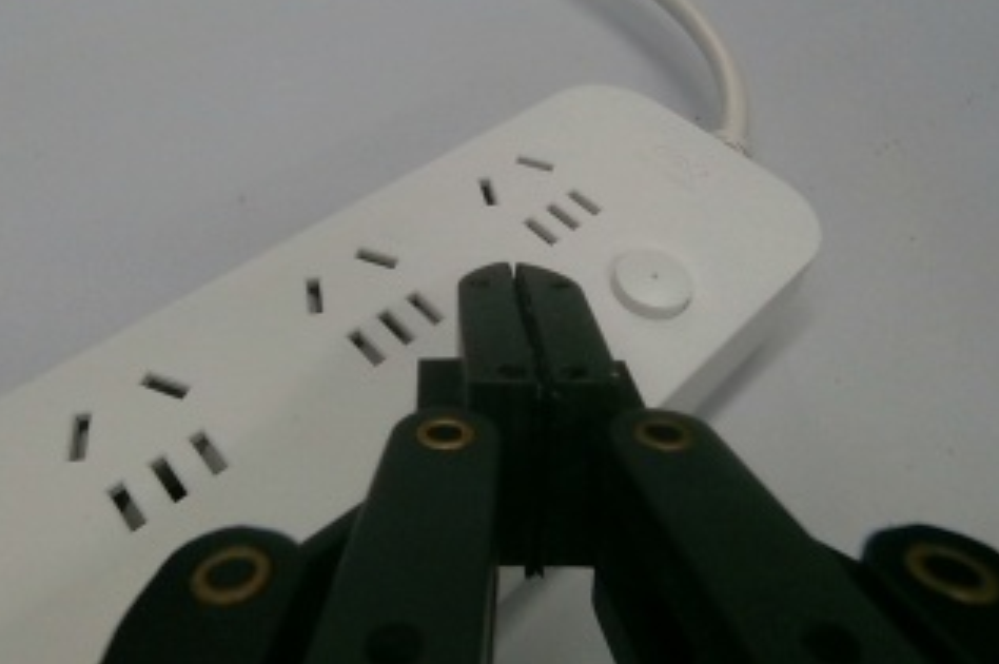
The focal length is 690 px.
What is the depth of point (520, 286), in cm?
9.7
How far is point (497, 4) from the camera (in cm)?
23.8
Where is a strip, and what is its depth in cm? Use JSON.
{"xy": [248, 384], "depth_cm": 10.7}
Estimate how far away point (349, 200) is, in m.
0.176
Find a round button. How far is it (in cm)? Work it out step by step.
Location: (649, 282)
Opposite edges: (614, 284), (690, 284)
Apparent span = 690 - 614 = 76 px
Actual span ~ 1.4 cm
Distance = focal length * actual span / apparent span = 690 * 1.4 / 76 = 12.7 cm
